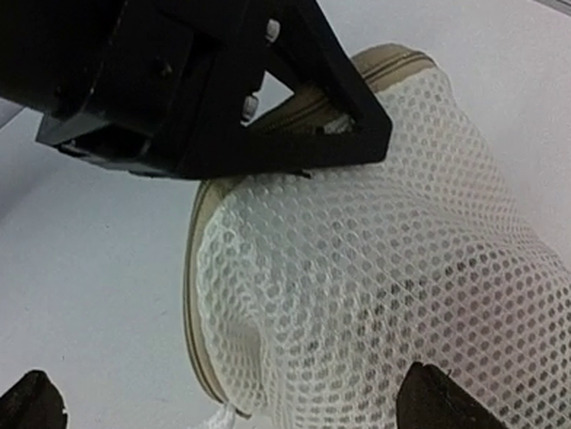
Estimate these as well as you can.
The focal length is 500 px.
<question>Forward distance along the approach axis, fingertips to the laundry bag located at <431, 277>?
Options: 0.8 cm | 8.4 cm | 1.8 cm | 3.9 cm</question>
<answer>3.9 cm</answer>
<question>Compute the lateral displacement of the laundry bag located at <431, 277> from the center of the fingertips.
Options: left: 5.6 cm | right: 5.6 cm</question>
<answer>right: 5.6 cm</answer>
